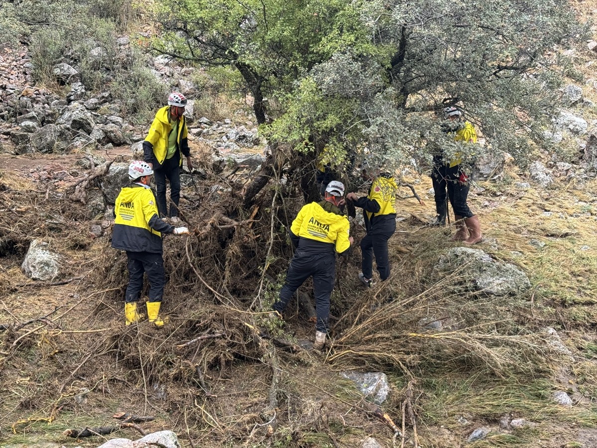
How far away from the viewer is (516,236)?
23.6 ft

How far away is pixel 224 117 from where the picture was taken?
453 inches

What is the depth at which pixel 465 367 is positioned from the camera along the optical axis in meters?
4.72

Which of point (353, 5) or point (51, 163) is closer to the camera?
point (353, 5)

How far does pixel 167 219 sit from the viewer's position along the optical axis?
234 inches

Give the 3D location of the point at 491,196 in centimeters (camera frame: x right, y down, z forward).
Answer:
(325, -46, 866)

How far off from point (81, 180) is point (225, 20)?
10.7ft

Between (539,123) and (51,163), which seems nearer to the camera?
(539,123)

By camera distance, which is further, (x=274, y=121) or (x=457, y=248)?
(x=457, y=248)

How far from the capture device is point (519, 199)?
8.43m

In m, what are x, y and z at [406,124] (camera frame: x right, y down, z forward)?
(1.08, -1.00, 5.13)

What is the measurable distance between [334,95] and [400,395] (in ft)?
9.38

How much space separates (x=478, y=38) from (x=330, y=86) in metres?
1.50

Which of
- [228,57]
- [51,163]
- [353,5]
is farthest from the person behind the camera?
[51,163]

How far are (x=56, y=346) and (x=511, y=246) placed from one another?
5.58 metres

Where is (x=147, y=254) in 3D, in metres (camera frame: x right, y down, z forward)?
(-1.46, 0.29, 4.96)

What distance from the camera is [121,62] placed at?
504 inches

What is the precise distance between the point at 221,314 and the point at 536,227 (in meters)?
5.03

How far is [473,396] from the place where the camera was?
4391 mm

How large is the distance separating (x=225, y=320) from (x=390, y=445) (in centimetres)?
184

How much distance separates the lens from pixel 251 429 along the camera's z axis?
3.89 metres

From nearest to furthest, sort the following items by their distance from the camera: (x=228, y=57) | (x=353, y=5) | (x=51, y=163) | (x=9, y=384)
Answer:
1. (x=9, y=384)
2. (x=353, y=5)
3. (x=228, y=57)
4. (x=51, y=163)

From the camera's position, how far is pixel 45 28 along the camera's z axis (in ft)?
39.4
